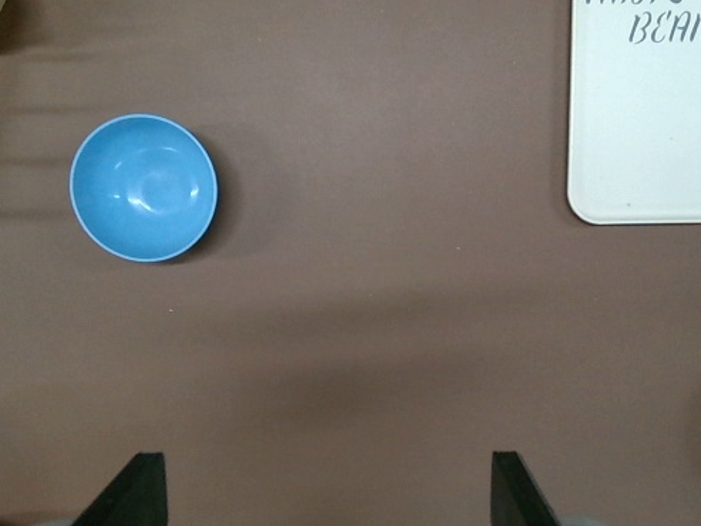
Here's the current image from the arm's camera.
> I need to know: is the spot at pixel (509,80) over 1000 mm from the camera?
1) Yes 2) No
2
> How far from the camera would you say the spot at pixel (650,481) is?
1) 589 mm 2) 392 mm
1
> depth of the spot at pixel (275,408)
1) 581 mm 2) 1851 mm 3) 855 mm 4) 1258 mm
1
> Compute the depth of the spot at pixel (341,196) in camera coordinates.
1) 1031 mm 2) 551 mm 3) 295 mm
2
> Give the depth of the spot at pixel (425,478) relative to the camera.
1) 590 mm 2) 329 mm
1
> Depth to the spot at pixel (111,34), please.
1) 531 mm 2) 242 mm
1
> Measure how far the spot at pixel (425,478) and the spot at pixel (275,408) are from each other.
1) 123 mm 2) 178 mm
2
